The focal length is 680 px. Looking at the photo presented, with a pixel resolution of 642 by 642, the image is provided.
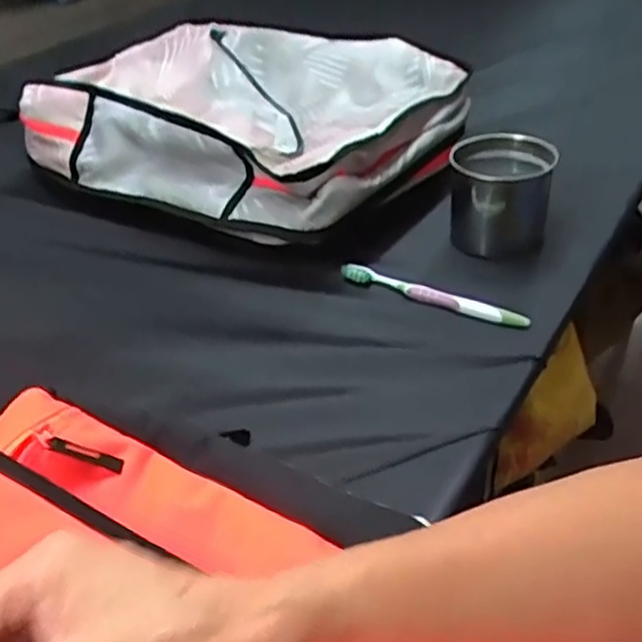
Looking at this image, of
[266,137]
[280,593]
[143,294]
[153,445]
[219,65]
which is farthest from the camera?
[219,65]

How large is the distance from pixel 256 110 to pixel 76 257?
0.30 metres

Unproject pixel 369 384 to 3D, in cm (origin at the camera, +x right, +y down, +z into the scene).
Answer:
(4.0, 5.2, 56.3)

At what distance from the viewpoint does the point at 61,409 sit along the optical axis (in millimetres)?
450

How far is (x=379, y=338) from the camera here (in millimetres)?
598

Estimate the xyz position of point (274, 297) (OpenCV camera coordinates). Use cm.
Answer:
(-4.5, -2.3, 66.0)

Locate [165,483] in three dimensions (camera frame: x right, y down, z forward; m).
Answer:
(-0.099, 0.104, 0.433)

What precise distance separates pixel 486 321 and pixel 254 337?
21.0 cm

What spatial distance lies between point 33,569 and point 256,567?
160 millimetres

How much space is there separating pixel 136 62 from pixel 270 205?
1.396 feet

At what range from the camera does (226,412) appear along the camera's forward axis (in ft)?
1.78

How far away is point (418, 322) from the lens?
2.039 feet

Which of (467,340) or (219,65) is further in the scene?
(219,65)

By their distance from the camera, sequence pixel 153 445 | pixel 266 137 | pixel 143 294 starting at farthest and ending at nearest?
pixel 266 137, pixel 143 294, pixel 153 445

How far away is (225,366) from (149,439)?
145mm

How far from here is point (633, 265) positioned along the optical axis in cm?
106.2

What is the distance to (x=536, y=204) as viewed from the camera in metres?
0.73

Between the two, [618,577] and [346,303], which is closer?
[618,577]

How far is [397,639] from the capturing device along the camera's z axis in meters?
0.27

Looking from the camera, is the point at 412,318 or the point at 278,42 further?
the point at 278,42

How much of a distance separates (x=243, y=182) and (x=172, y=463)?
1.159 feet

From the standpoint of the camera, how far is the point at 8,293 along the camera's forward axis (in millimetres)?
720

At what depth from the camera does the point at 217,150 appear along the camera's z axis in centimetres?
71.4
